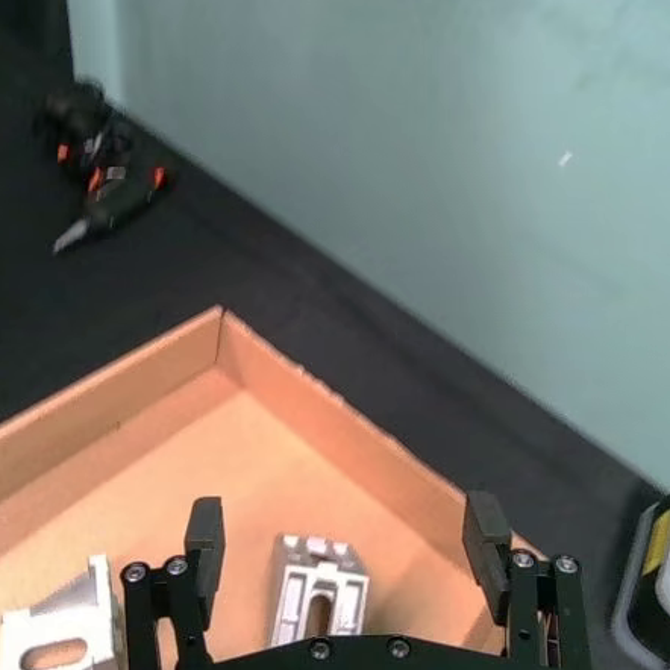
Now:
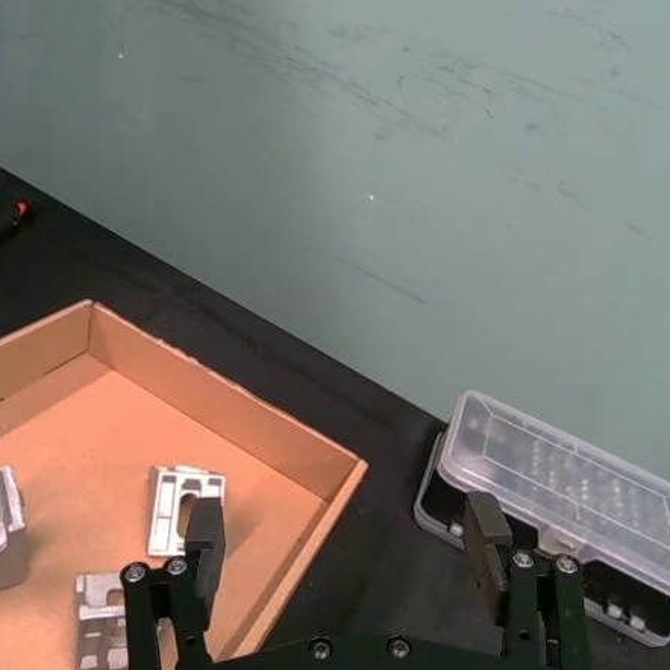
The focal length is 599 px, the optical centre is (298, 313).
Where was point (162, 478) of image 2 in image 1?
[291, 573]
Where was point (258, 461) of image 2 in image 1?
[409, 530]
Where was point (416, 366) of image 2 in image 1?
[601, 363]
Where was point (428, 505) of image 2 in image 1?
[636, 625]
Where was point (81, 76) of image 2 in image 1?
[234, 9]
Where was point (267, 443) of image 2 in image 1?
[423, 514]
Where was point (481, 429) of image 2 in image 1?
out of view
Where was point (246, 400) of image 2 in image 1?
[400, 461]
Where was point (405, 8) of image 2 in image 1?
out of view
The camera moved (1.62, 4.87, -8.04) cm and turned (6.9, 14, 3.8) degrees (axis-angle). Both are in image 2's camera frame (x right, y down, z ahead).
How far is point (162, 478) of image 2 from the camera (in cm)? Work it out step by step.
In image 1: (291, 573)
Lens distortion: small
Corrected for the turn = (291, 573) rotated by (-6.9, -14, -3.8) degrees = (158, 679)
Shift in y = 679 - 478 = 201 px
Pixels from centre = 679 - 313 = 366 px
Depth = (focal length * move down - pixels from centre * move ahead) / shift = (599 * 4.87 - 366 * (-8.04)) / 201 = (2917.13 - (-2942.64)) / 201 = 5859.77 / 201 = 29.2 cm
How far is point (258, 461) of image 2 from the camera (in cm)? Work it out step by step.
In image 1: (409, 530)
Lens distortion: small
Corrected for the turn = (409, 530) rotated by (-6.9, -14, -3.8) degrees = (280, 608)
Shift in y = 608 - 461 = 147 px
Pixels from centre = 608 - 313 = 295 px
Depth = (focal length * move down - pixels from centre * move ahead) / shift = (599 * 4.87 - 295 * (-8.04)) / 147 = (2917.13 - (-2371.8)) / 147 = 5288.93 / 147 = 36.0 cm
